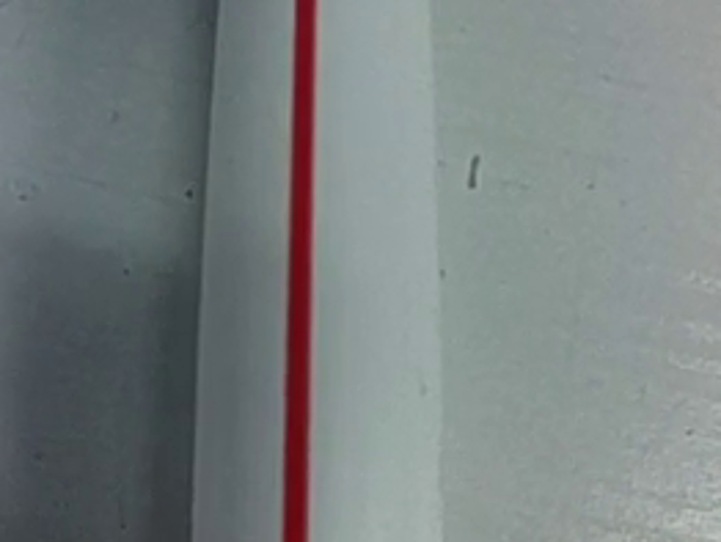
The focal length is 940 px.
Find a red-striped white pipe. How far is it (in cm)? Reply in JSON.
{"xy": [315, 529], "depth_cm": 8.9}
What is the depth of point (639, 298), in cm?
10.5
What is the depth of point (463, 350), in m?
0.106
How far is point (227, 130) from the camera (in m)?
0.113
